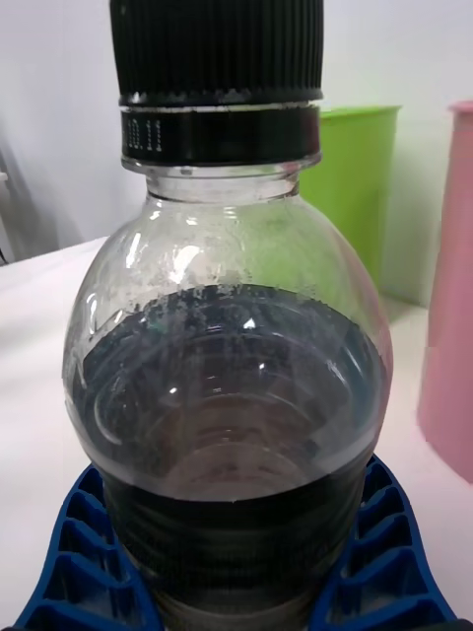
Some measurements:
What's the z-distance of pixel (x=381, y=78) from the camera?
approximately 396 mm

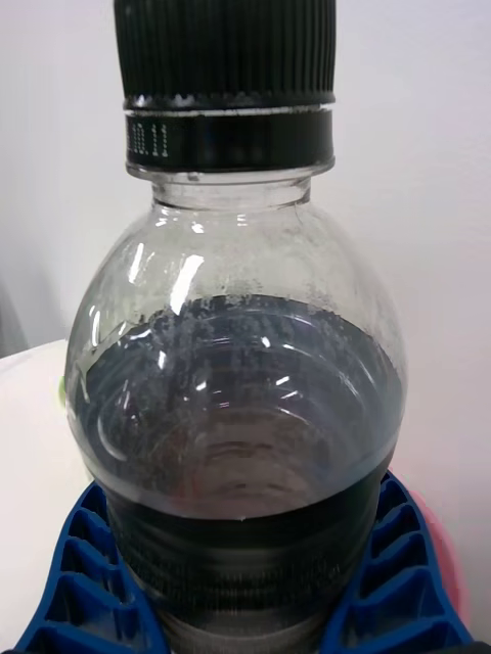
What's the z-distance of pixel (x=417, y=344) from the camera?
approximately 293 mm

